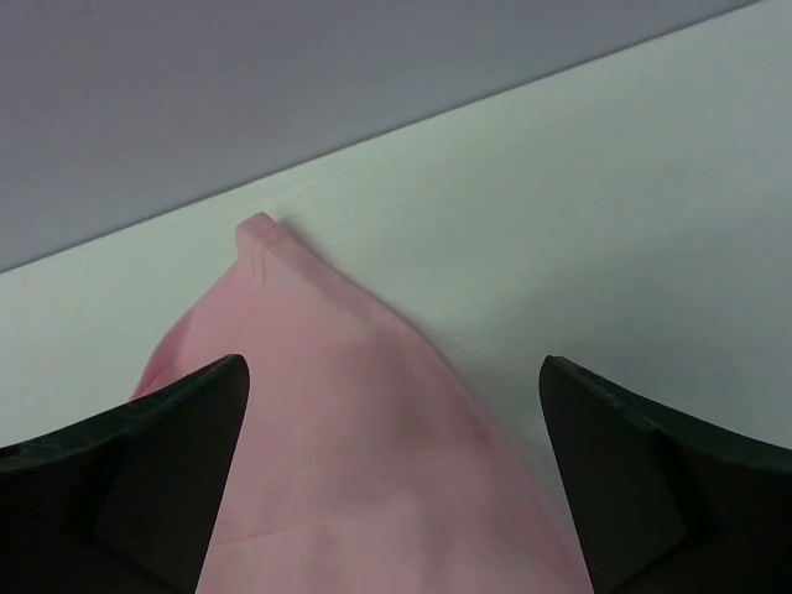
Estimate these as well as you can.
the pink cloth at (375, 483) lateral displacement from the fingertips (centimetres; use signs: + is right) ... -0.4
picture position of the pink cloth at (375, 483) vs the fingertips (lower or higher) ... lower
